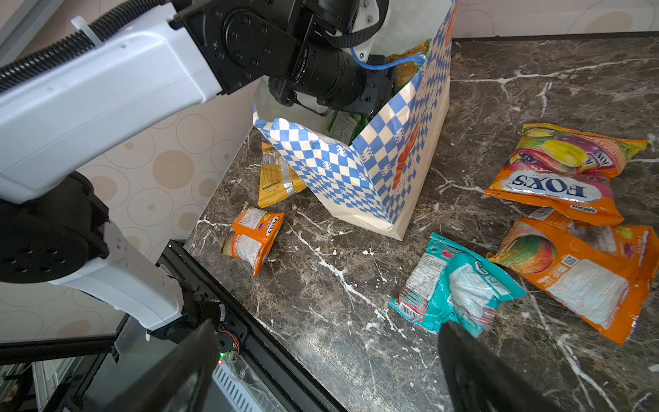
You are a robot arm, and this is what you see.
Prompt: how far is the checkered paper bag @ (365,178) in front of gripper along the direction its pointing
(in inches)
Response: Approx. 6.6 in.

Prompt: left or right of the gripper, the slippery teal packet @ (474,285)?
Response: Looks like right.

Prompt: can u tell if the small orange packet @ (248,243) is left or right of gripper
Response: Easy: left.

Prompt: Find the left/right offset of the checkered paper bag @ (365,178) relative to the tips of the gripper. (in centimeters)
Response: From here, 3.7 cm right.

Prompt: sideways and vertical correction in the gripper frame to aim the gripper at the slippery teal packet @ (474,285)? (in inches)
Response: The gripper should go 7.8 in right and 5.7 in down.

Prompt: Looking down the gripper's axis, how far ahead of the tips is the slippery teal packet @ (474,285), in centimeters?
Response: 17.5 cm more.

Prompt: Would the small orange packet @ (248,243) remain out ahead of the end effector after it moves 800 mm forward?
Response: no

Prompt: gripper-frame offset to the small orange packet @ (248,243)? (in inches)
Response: The fingertips will meet the small orange packet @ (248,243) after a gripper-frame move of 7.1 in left, 8.3 in down and 13.9 in forward.

